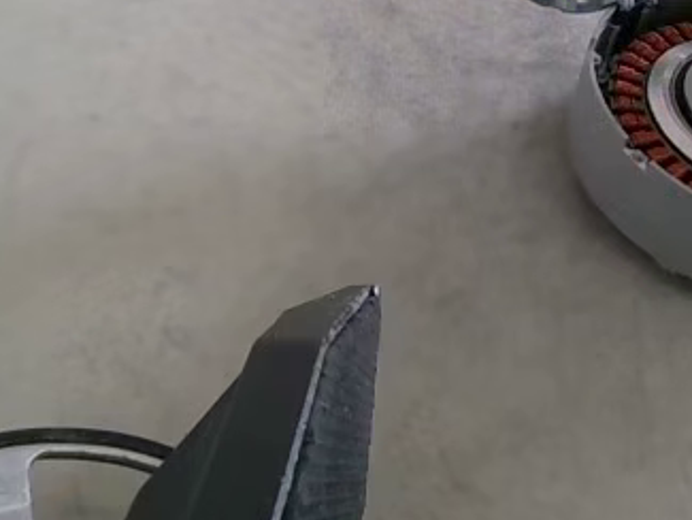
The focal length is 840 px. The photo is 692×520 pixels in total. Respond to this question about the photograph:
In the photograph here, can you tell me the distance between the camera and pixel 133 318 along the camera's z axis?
0.604 feet

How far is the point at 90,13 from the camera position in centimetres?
24.7

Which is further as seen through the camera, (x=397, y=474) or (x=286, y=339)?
(x=397, y=474)

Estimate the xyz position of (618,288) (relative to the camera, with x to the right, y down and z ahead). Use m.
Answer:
(0.065, 0.007, 0.194)

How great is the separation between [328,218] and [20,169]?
0.242 feet

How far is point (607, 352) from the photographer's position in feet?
0.600

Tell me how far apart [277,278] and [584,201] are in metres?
0.081

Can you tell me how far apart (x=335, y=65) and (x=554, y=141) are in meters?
0.066

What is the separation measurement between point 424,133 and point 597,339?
7.4 cm

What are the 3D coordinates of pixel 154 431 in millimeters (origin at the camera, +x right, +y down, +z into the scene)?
(-36, 33, 168)

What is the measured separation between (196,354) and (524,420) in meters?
0.069

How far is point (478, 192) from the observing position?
211 mm

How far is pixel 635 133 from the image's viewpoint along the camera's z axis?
193 mm

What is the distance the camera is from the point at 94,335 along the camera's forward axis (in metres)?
0.181

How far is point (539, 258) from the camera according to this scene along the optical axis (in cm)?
19.9

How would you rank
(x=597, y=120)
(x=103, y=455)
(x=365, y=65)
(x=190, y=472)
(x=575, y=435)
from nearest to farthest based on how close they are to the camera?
(x=190, y=472) < (x=103, y=455) < (x=575, y=435) < (x=597, y=120) < (x=365, y=65)

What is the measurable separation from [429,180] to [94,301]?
0.084 metres

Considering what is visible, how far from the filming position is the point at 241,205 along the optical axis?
20.5 cm

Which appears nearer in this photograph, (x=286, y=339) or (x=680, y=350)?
(x=286, y=339)

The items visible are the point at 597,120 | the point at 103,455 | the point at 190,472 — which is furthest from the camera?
the point at 597,120

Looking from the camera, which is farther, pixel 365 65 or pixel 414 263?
pixel 365 65

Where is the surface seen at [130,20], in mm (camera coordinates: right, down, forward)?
(-60, -69, 246)

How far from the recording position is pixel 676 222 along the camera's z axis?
0.599 feet
